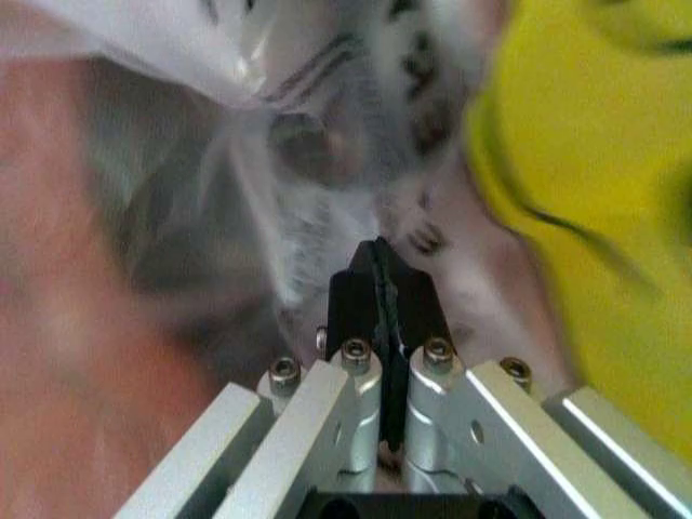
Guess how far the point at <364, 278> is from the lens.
About 11.8 centimeters.

